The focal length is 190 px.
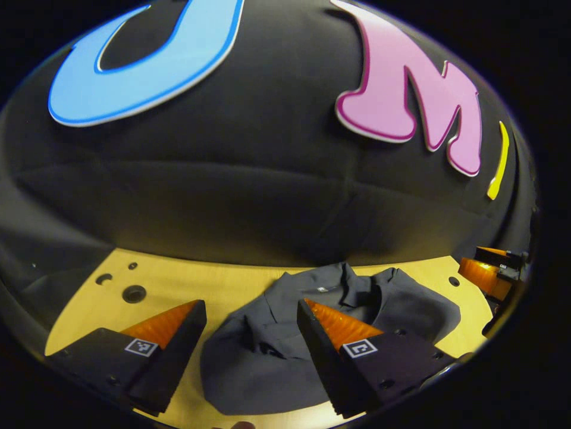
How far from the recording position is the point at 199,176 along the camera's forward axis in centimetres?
21.5

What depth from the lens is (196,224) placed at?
27.6 cm

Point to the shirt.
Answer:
[283, 351]

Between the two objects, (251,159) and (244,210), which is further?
(244,210)

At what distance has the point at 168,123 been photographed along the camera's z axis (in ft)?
0.52

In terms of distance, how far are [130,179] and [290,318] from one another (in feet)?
1.17

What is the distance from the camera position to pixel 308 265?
0.40 metres

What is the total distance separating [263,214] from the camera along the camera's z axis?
0.27 meters

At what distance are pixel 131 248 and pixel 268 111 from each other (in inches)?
16.14

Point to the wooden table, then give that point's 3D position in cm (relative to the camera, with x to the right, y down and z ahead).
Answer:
[206,286], at (-15.3, 16.4, 33.0)

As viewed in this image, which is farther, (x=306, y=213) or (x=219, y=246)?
(x=219, y=246)

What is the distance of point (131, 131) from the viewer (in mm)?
150

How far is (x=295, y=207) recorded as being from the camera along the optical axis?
10.61 inches

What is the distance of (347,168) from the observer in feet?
0.76

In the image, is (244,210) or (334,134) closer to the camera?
(334,134)

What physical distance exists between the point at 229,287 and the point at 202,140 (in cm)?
30.5

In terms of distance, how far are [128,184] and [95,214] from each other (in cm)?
14.4

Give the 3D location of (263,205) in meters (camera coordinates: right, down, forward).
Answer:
(-0.030, -0.014, 0.261)

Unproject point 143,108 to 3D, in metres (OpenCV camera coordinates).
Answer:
(-0.146, -0.136, 0.132)
